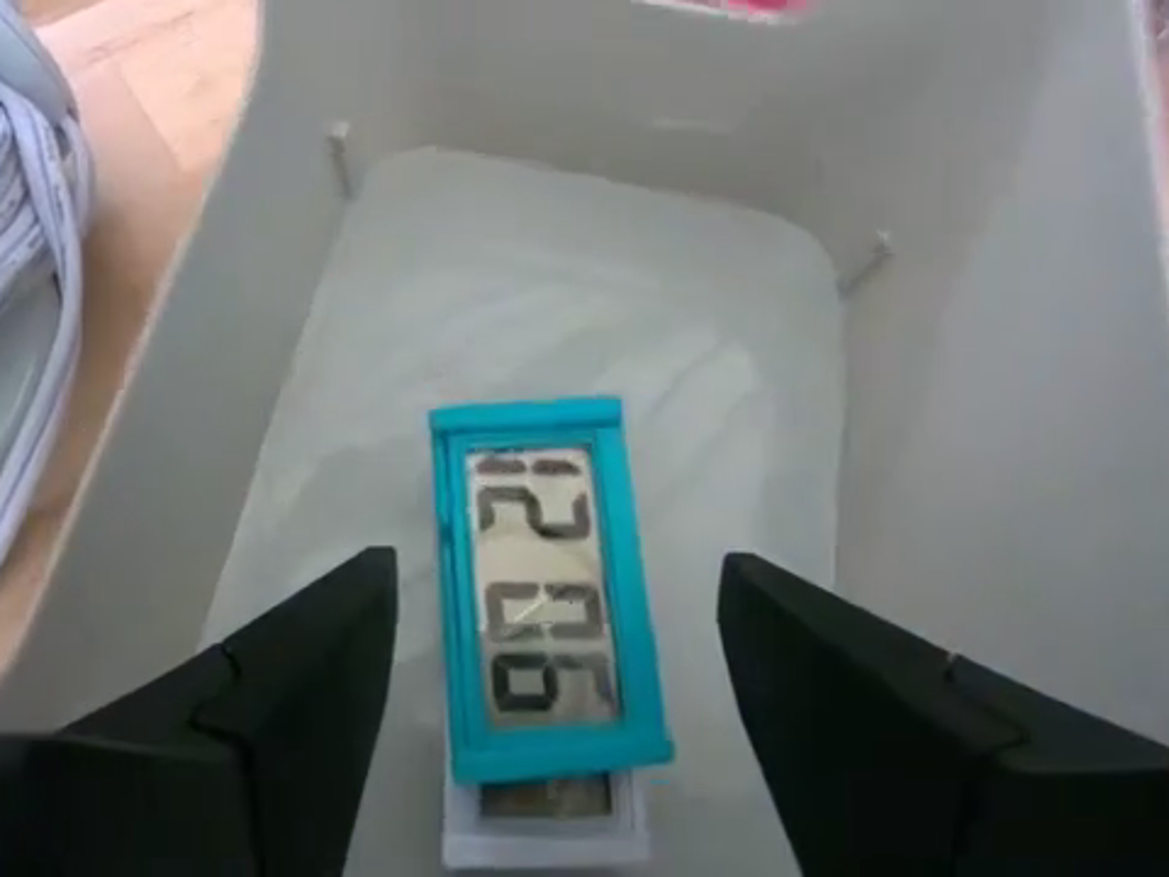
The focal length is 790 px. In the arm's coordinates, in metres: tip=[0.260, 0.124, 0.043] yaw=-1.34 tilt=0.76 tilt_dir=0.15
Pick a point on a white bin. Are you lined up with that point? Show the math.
White bin: at (926, 120)
Going straight down, the gripper lands at: (535, 613)
Error right in the picture ≈ 0.077 m
Error up in the picture ≈ 0.093 m
Picture right, in the arm's axes = (cos(yaw), sin(yaw)) = (cos(-1.34), sin(-1.34)) = (0.229, -0.973)
Picture up, in the arm's axes = (-sin(yaw), cos(yaw)) = (0.973, 0.229)
Move = error right × picture right + error up × picture up = 0.077 × (0.229, -0.973) + 0.093 × (0.973, 0.229) = (0.108, -0.054) m
Target = tip + move = (0.260, 0.124) + (0.108, -0.054) = (0.368, 0.070) m
Distance to move = √(0.108² + (-0.054)²) = 0.121 m
Lined up (within 0.02 m)? 0.121 ≥ 0.02, so no
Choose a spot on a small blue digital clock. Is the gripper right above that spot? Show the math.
Small blue digital clock: at (549, 629)
Going straight down, the gripper lands at: (535, 613)
Error right in the picture ≈ 0.002 m
Error up in the picture ≈ -0.003 m
Picture right, in the arm's axes = (cos(yaw), sin(yaw)) = (cos(-1.34), sin(-1.34)) = (0.229, -0.973)
Picture up, in the arm's axes = (-sin(yaw), cos(yaw)) = (0.973, 0.229)
Move = error right × picture right + error up × picture up = 0.002 × (0.229, -0.973) + (-0.003) × (0.973, 0.229) = (-0.002, -0.003) m
Target = tip + move = (0.260, 0.124) + (-0.002, -0.003) = (0.258, 0.121) m
Distance to move = √((-0.002)² + (-0.003)²) = 0.004 m
Lined up (within 0.02 m)? 0.004 < 0.02, so yes
